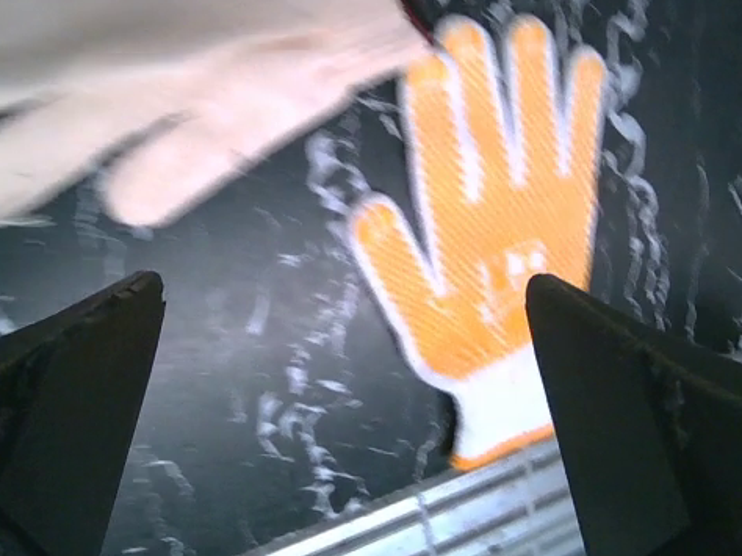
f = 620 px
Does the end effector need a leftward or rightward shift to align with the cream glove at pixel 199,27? left
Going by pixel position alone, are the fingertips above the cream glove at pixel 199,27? no
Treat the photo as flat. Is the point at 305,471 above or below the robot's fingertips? below
